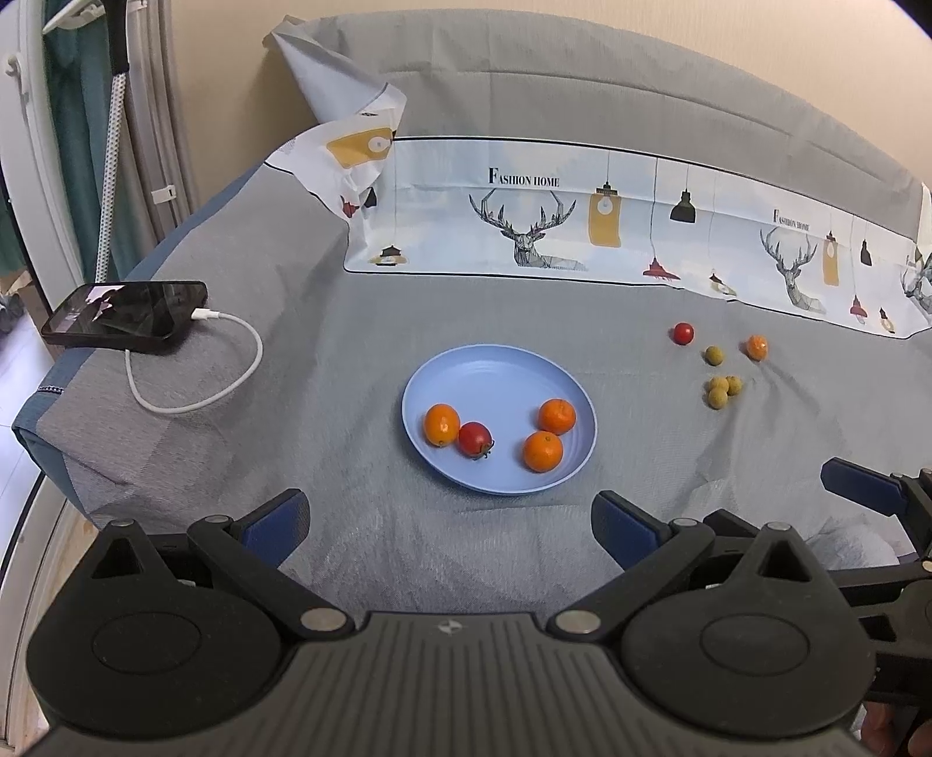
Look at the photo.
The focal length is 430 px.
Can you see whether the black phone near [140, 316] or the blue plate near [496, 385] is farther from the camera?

blue plate

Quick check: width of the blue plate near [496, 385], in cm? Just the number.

19.4

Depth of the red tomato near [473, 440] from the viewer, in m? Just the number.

0.394

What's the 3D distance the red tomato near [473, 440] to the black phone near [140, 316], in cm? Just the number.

30.6

